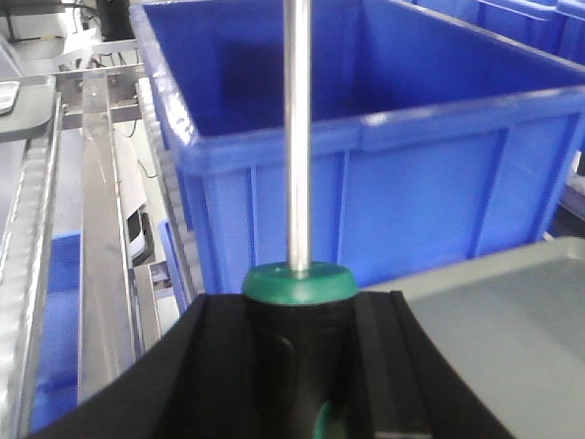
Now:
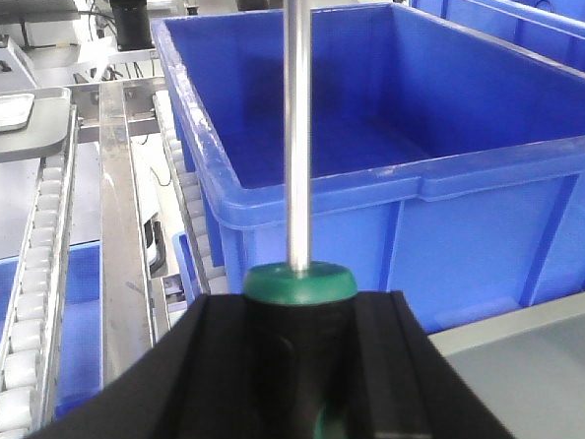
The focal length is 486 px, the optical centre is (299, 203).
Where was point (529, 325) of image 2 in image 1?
[475, 274]
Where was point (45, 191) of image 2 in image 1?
[30, 168]
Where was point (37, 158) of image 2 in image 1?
[23, 141]
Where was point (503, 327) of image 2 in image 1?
[451, 275]
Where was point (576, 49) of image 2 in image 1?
[533, 29]
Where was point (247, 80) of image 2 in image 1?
[224, 63]
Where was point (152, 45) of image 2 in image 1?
[134, 35]
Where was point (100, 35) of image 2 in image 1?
[85, 28]
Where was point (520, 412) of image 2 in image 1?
[461, 346]
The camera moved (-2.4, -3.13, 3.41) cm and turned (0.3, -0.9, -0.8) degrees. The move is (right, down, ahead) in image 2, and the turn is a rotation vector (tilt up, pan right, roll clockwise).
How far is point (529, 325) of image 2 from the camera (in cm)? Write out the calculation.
Same point in image 1: (475, 274)
Lens distortion: small
Corrected for the turn = (475, 274) rotated by (-0.3, 0.9, 0.8) degrees = (483, 280)
Parallax in x = 483 - 529 = -46 px
Pixels from centre = 483 - 299 = 184 px
Depth = (focal length × move right - pixels from centre × move ahead) / parallax = (486 × (-2.4) - 184 × 3.41) / (-46) = (-1166.4 - 627.44) / (-46) = -1793.84 / (-46) = 39.0 cm
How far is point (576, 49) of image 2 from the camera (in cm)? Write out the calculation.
Same point in image 1: (533, 29)
Lens distortion: small
Corrected for the turn = (533, 29) rotated by (-0.3, 0.9, 0.8) degrees = (544, 34)
Parallax in x = 544 - 576 = -32 px
Pixels from centre = 544 - 299 = 245 px
Depth = (focal length × move right - pixels from centre × move ahead) / parallax = (486 × (-2.4) - 245 × 3.41) / (-32) = (-1166.4 - 835.45) / (-32) = -2001.85 / (-32) = 62.6 cm
